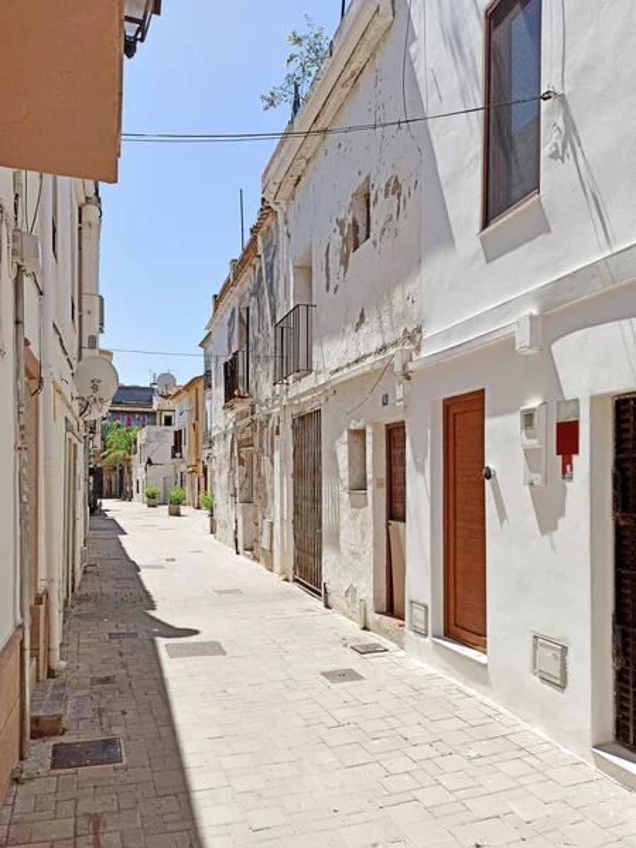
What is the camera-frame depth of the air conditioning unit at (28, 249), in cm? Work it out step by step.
Opposite edges: (26, 232), (26, 272)
True span across the line of sight ≈ 24.3 cm
Span in pixels = 272 - 232 = 40 px
Focal length ≈ 720 px
Depth = focal length * true span / span in pixels = 720 * 24.3 / 40 = 437.4 cm
